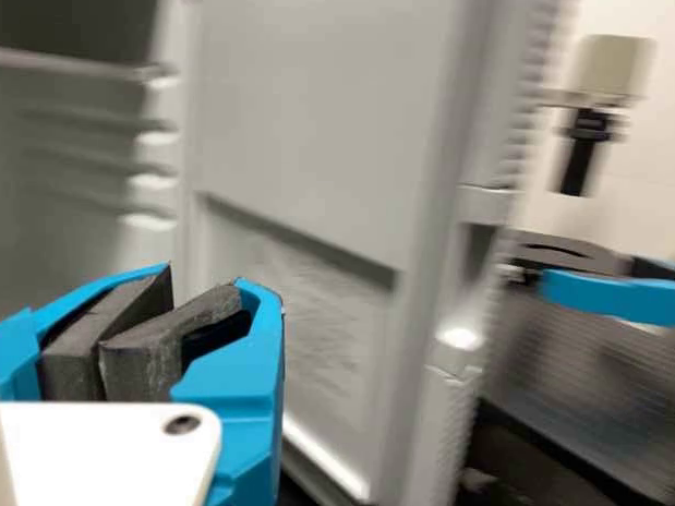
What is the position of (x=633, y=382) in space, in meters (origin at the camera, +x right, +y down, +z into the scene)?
(0.214, 0.094, 0.361)

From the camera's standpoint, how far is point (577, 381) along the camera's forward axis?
35.5 cm

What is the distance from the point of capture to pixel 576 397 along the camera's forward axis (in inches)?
13.11

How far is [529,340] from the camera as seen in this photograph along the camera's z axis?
1.354 feet

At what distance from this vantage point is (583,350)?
0.407 metres

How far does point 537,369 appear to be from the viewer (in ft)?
1.204

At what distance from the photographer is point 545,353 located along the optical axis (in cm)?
39.3

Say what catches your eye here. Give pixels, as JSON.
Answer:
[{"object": "shelf ledges", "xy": [154, 180]}]

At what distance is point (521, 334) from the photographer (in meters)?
0.426

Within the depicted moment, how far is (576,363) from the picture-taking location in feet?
1.252
